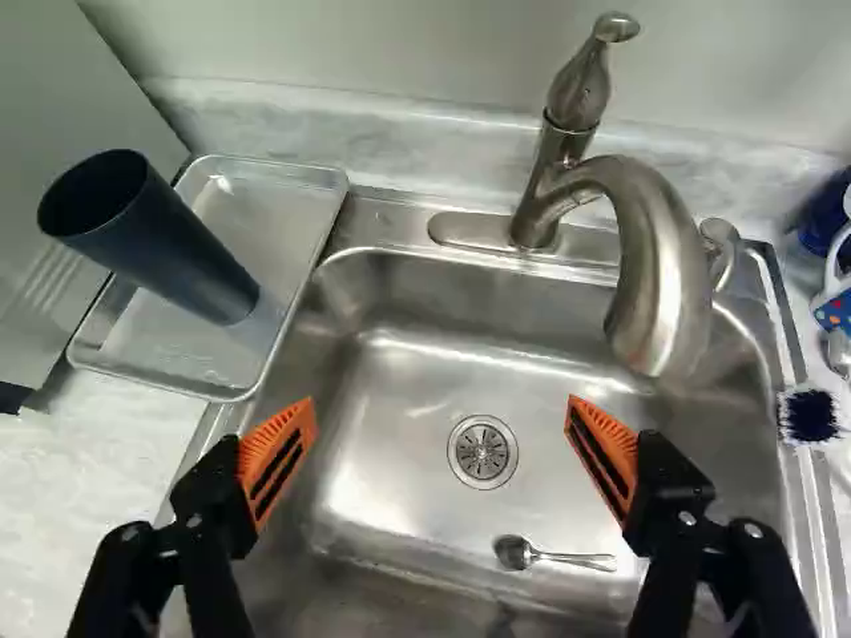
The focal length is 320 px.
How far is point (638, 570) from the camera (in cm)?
43.3
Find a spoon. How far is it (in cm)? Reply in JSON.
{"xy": [552, 554], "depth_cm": 45.2}
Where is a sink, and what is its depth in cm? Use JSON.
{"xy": [399, 378], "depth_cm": 55.2}
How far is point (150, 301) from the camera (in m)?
0.387
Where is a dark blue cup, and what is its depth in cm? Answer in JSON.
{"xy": [166, 239], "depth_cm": 25.5}
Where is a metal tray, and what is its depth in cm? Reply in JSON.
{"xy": [259, 185], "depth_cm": 45.9}
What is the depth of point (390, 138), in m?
0.405
